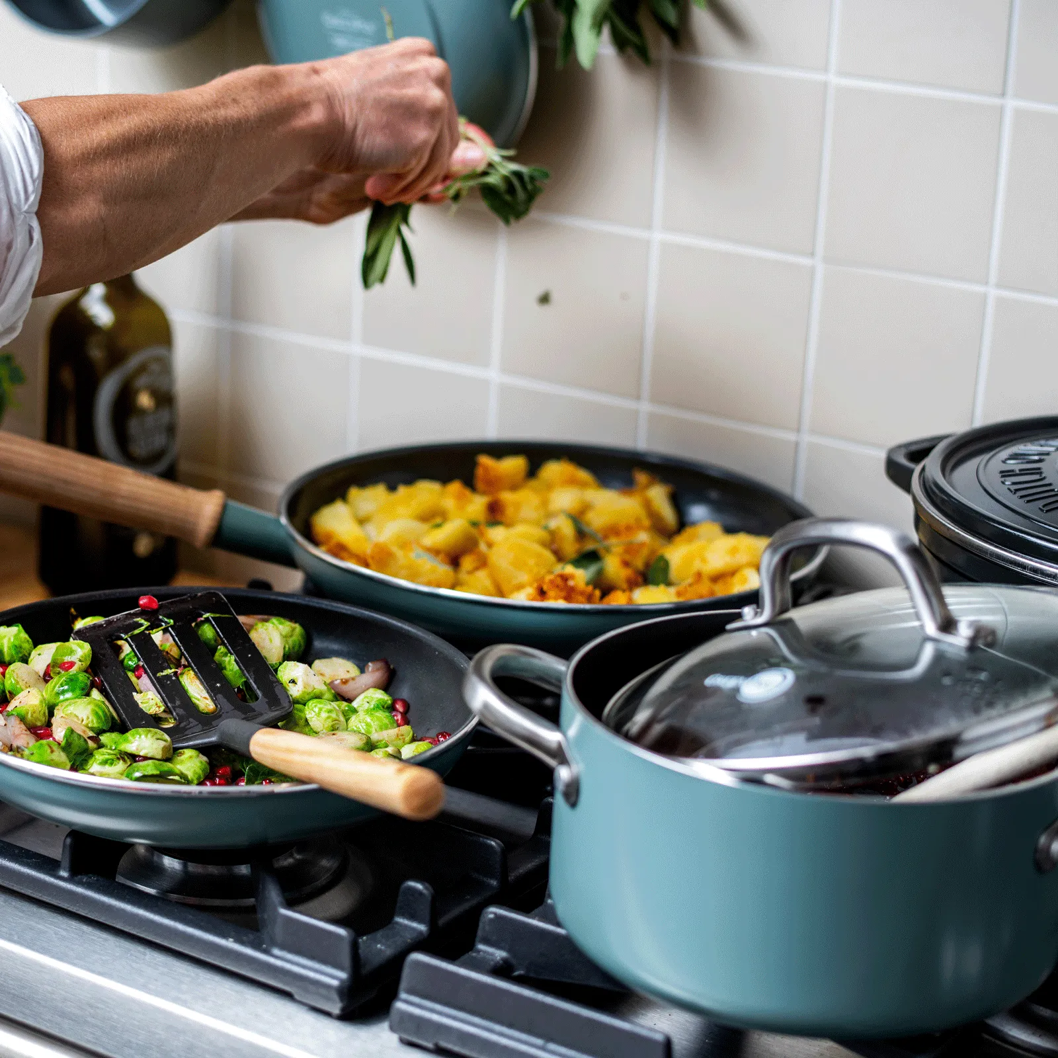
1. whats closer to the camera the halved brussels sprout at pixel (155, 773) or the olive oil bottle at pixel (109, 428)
The halved brussels sprout
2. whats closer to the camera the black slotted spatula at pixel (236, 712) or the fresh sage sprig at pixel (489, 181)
The black slotted spatula
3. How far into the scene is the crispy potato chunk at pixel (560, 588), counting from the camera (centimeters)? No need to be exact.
114 centimeters
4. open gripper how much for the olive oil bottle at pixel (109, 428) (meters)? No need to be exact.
0.08 meters
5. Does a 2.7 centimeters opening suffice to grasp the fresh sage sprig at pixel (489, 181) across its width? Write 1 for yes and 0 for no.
0
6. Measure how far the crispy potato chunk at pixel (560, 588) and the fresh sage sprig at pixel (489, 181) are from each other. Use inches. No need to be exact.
11 inches
